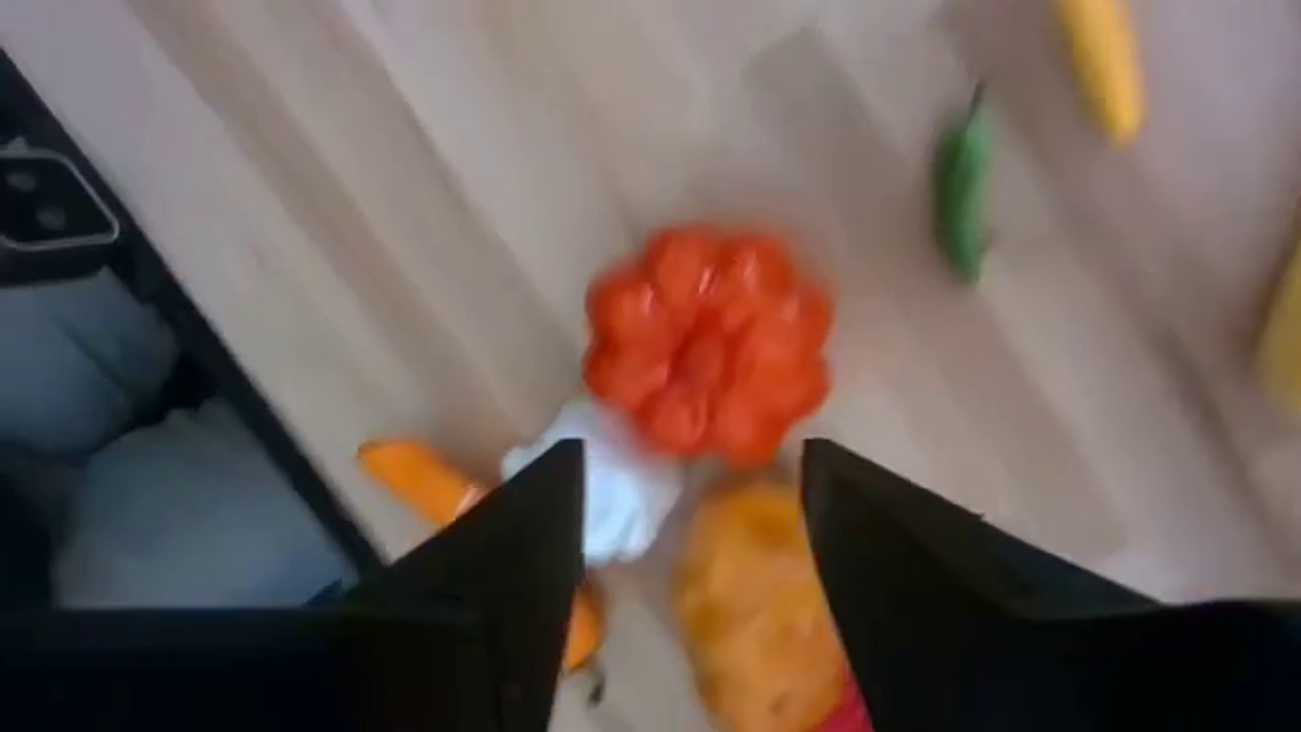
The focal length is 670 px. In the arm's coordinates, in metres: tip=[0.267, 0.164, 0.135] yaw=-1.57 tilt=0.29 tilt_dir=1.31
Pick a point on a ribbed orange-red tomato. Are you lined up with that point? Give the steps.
Ribbed orange-red tomato: at (710, 346)
Going straight down, the gripper lands at: (768, 343)
Error right in the picture ~ -0.016 m
Error up in the picture ~ -0.001 m
Picture right, in the arm's axes = (cos(yaw), sin(yaw)) = (cos(-1.57), sin(-1.57)) = (0.001, -1.000)
Picture up, in the arm's axes = (-sin(yaw), cos(yaw)) = (1.000, 0.001)
Move = error right * picture right + error up * picture up = -0.016 * (0.001, -1.000) + (-0.001) * (1.000, 0.001) = (-0.001, 0.016) m
Goal = tip + move = (0.267, 0.164) + (-0.001, 0.016) = (0.266, 0.180) m
Distance to move = sqrt((-0.001)**2 + 0.016**2) = 0.016 m
Lined up (within 0.02 m)? 0.016 < 0.02, so yes
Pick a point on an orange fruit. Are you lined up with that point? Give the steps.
Orange fruit: at (757, 598)
Going straight down, the gripper lands at: (768, 343)
Error right in the picture ~ 0.002 m
Error up in the picture ~ -0.085 m
Picture right, in the arm's axes = (cos(yaw), sin(yaw)) = (cos(-1.57), sin(-1.57)) = (0.001, -1.000)
Picture up, in the arm's axes = (-sin(yaw), cos(yaw)) = (1.000, 0.001)
Move = error right * picture right + error up * picture up = 0.002 * (0.001, -1.000) + (-0.085) * (1.000, 0.001) = (-0.085, -0.002) m
Goal = tip + move = (0.267, 0.164) + (-0.085, -0.002) = (0.182, 0.162) m
Distance to move = sqrt((-0.085)**2 + (-0.002)**2) = 0.085 m
Lined up (within 0.02 m)? 0.085 >= 0.02, so no
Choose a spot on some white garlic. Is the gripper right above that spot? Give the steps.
White garlic: at (612, 489)
Going straight down, the gripper lands at: (768, 343)
Error right in the picture ~ -0.049 m
Error up in the picture ~ -0.055 m
Picture right, in the arm's axes = (cos(yaw), sin(yaw)) = (cos(-1.57), sin(-1.57)) = (0.001, -1.000)
Picture up, in the arm's axes = (-sin(yaw), cos(yaw)) = (1.000, 0.001)
Move = error right * picture right + error up * picture up = -0.049 * (0.001, -1.000) + (-0.055) * (1.000, 0.001) = (-0.055, 0.049) m
Goal = tip + move = (0.267, 0.164) + (-0.055, 0.049) = (0.212, 0.213) m
Distance to move = sqrt((-0.055)**2 + 0.049**2) = 0.074 m
Lined up (within 0.02 m)? 0.074 >= 0.02, so no
